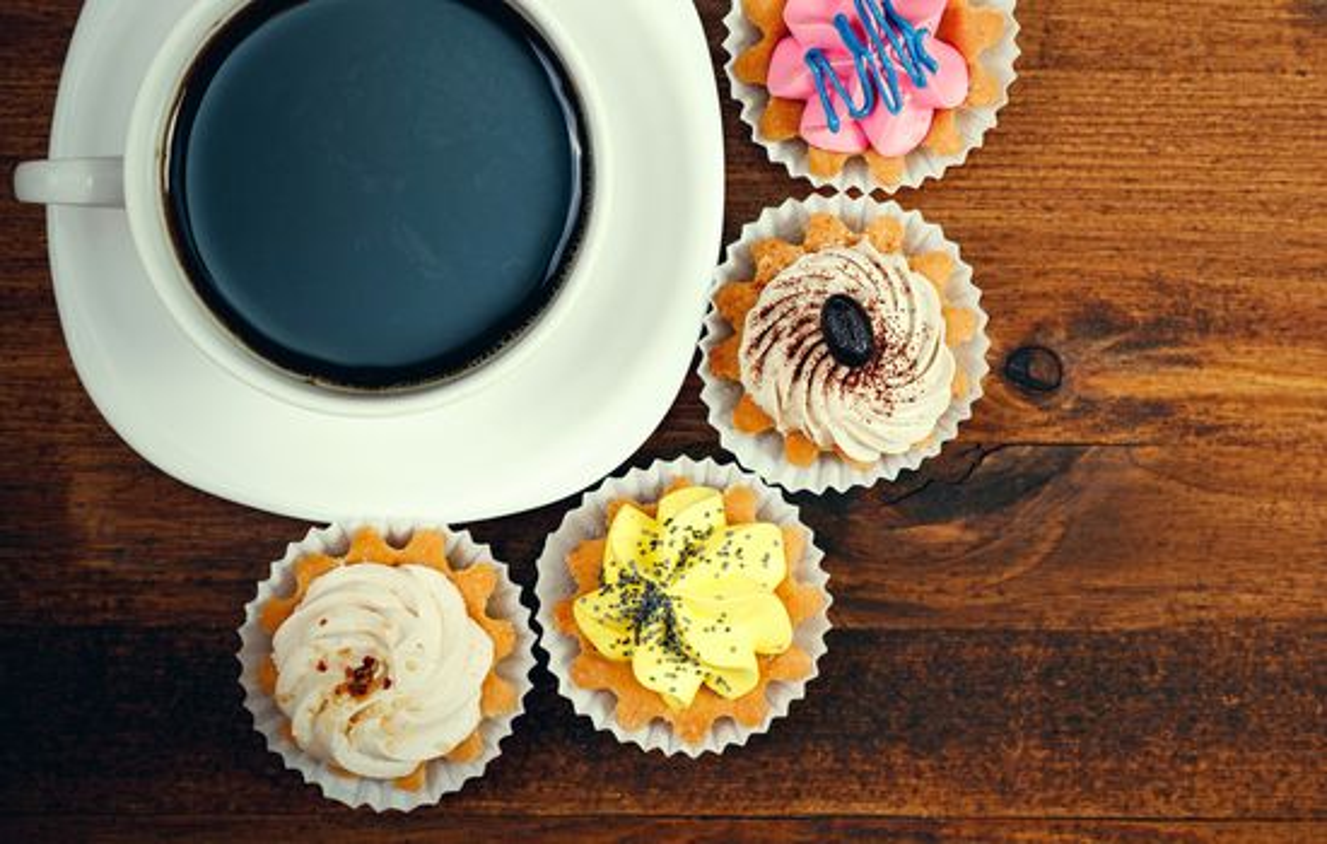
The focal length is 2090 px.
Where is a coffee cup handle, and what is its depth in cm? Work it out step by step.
Location: (71, 182)
Edges: (15, 182), (124, 184)
Size in pixels = √((124 − 15)² + (184 − 182)²) = 109 px
Physical size ≈ 1.9 cm
Depth = focal length × physical size ÷ size in pixels = 2090 × 1.9 ÷ 109 = 36.4 cm
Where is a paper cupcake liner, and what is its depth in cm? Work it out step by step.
Location: (437, 768)
Edges: (252, 714), (529, 620)
Size in pixels = √((529 − 252)² + (714 − 620)²) = 293 px
Physical size ≈ 6.3 cm
Depth = focal length × physical size ÷ size in pixels = 2090 × 6.3 ÷ 293 = 44.9 cm
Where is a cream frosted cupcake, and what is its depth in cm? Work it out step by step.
Location: (840, 343)
Edges: (770, 478), (913, 213)
Size in pixels = √((913 − 770)² + (478 − 213)²) = 301 px
Physical size ≈ 6.4 cm
Depth = focal length × physical size ÷ size in pixels = 2090 × 6.4 ÷ 301 = 44.4 cm
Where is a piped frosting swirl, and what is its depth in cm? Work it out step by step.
Location: (833, 384)
Edges: (766, 288), (937, 423)
Size in pixels = √((937 − 766)² + (423 − 288)²) = 218 px
Physical size ≈ 4.6 cm
Depth = focal length × physical size ÷ size in pixels = 2090 × 4.6 ÷ 218 = 44.1 cm
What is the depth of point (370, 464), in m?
0.41
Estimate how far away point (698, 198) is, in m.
0.40
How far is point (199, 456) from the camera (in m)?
0.40
